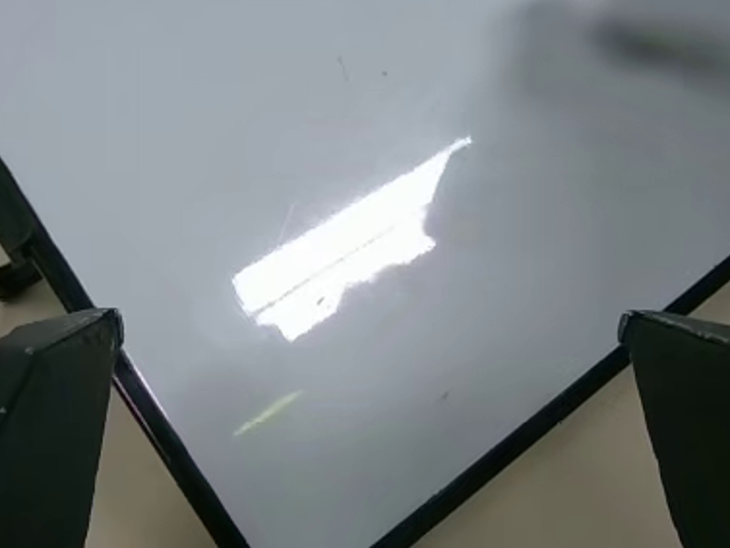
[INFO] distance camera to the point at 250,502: 15 cm
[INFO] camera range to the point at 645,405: 10 cm
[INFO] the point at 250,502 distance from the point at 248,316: 4 cm
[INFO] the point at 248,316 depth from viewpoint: 16 cm
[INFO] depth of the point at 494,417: 17 cm
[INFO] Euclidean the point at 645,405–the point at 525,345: 7 cm
